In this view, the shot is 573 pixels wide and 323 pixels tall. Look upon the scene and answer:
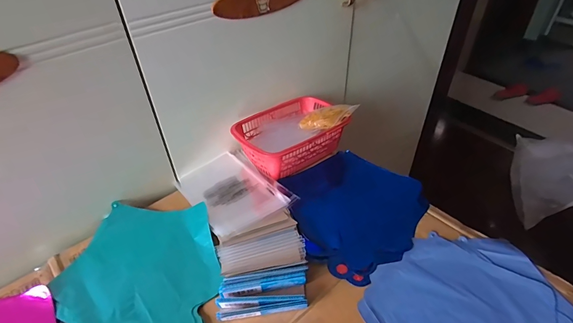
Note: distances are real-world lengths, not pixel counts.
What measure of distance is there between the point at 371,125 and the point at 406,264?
122.0cm

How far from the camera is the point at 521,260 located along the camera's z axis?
1.639 feet

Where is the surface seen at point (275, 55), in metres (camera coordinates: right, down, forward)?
(-0.026, -0.250, 0.820)

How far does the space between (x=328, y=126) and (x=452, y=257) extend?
313mm

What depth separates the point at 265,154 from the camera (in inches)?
23.59

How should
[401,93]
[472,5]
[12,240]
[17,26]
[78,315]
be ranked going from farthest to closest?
[472,5], [401,93], [17,26], [12,240], [78,315]

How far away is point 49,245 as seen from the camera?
559 mm

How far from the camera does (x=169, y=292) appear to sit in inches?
18.19

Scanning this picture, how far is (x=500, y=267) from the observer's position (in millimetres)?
490

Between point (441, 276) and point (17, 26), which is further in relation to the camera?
point (17, 26)

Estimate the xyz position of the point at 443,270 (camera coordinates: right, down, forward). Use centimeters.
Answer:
(22.8, 15.9, 48.4)

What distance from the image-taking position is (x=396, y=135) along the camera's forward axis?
157.4 cm

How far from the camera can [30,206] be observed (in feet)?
1.81

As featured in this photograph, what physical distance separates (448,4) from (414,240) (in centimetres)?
89.2

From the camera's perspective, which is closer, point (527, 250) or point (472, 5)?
point (527, 250)

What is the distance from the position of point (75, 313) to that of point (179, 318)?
14.1 cm

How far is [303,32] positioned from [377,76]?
799 mm

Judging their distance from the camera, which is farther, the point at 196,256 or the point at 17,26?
the point at 17,26

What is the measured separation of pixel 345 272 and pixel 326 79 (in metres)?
0.53

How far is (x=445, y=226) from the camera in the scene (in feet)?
1.80

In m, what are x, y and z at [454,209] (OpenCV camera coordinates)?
(1.116, 0.322, 2.237)

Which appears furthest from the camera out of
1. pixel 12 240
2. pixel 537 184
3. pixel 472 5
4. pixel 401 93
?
pixel 472 5

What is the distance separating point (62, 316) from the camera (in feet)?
1.44
